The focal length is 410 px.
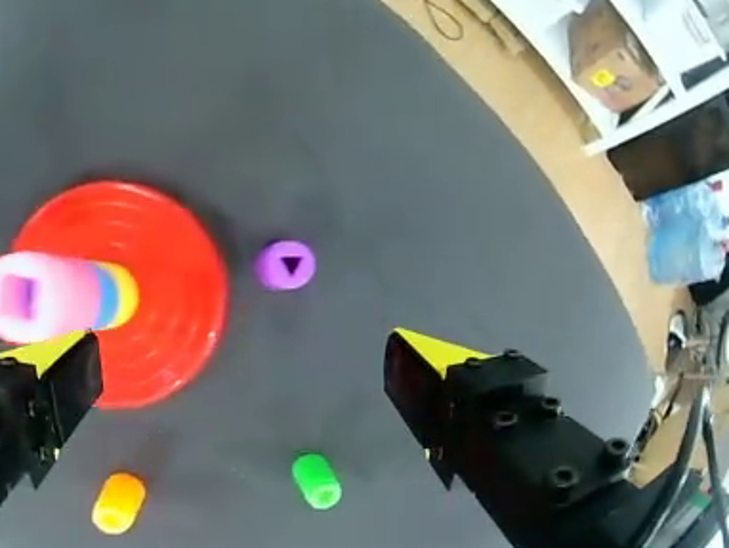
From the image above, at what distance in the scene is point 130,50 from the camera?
26.4 centimetres

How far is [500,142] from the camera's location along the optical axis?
393 mm

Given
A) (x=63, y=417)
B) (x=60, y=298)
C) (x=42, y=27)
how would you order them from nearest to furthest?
(x=63, y=417) < (x=60, y=298) < (x=42, y=27)

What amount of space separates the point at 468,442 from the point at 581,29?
171.7 cm

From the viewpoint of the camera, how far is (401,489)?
342 millimetres

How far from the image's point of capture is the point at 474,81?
4.276ft

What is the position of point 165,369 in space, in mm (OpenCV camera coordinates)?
(-133, 72, 253)

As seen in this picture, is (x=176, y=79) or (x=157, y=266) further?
(x=176, y=79)

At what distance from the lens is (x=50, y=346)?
0.250ft

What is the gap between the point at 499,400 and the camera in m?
0.079

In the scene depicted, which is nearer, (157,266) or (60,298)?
(60,298)

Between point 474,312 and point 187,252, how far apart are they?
25.6 centimetres

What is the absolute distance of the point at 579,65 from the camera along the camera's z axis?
4.080 ft

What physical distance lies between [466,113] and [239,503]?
0.414 meters

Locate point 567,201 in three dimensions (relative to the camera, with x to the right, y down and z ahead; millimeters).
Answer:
(812, -234, 1426)

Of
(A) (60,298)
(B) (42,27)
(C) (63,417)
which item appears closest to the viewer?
(C) (63,417)

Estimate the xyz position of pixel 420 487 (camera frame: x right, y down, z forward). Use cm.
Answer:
(6.6, 20.6, 34.9)

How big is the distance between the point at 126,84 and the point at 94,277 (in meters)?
0.197

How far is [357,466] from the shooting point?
0.327 metres

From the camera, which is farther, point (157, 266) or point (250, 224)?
point (250, 224)

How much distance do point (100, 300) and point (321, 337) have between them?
0.593 feet

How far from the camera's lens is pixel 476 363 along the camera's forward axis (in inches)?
3.62

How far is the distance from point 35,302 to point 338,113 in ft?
0.936
